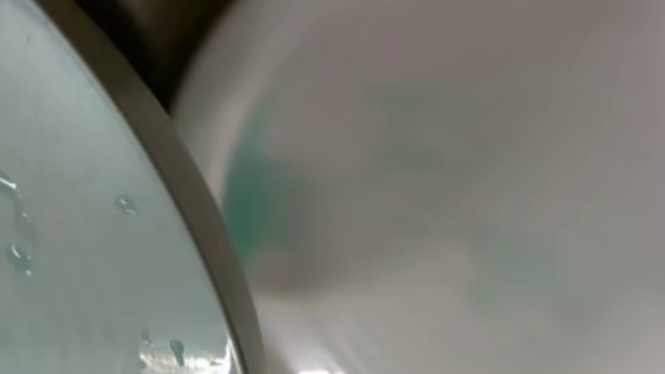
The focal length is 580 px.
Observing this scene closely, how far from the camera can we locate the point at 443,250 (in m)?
0.17

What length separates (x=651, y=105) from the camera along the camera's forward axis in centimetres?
14.2

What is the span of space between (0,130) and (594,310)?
148mm

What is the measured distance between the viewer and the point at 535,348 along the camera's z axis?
163 millimetres

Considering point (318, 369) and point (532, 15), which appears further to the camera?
point (318, 369)

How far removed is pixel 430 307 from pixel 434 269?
0.037ft

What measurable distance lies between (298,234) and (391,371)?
0.166ft

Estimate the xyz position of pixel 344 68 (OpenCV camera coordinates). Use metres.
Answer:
(0.003, -0.033, 0.163)

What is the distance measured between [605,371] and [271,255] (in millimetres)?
97

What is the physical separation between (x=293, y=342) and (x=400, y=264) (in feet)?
0.15

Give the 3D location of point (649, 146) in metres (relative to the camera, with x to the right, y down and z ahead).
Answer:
(0.073, -0.009, 0.144)

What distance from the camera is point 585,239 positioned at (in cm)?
15.3

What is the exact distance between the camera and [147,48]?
0.18 m

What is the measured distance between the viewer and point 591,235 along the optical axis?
0.15m

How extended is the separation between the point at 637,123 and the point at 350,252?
80 millimetres

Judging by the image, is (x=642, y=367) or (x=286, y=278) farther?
(x=286, y=278)

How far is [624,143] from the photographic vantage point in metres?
0.14

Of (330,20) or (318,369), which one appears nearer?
(330,20)

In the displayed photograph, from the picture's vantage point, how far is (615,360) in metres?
0.16

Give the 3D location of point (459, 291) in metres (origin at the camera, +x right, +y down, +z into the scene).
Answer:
(0.035, 0.030, 0.168)

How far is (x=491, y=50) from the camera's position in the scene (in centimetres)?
15.1
